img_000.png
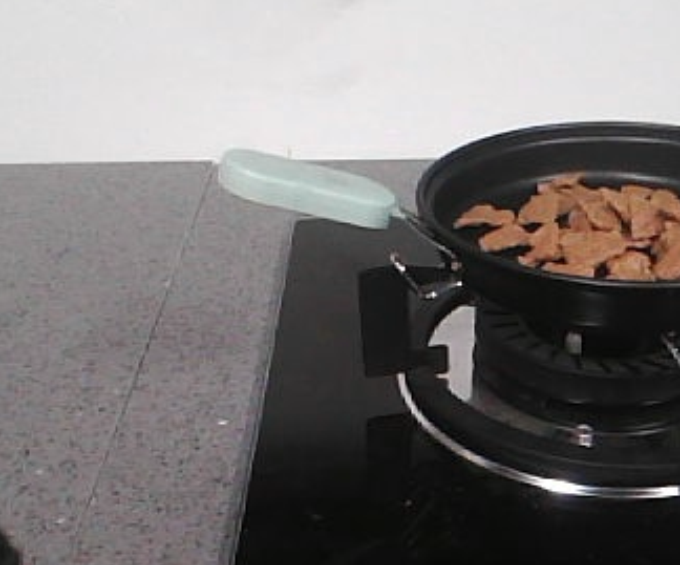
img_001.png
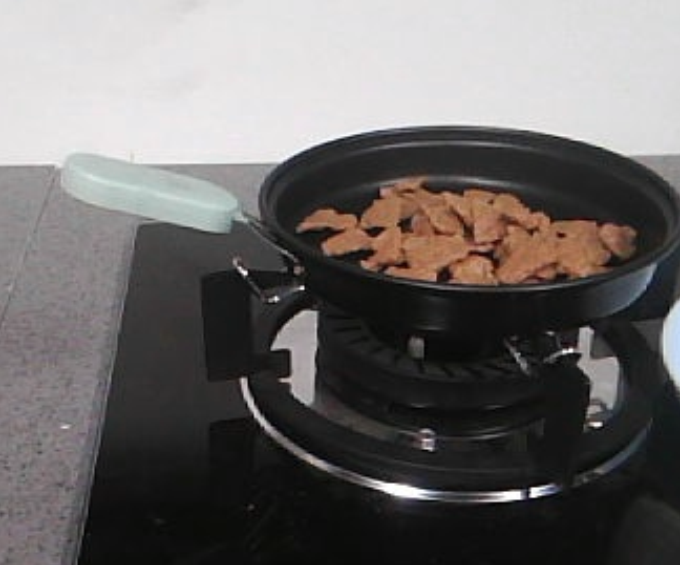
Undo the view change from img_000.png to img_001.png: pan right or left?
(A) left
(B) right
A

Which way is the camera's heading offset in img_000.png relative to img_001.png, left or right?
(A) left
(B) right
A

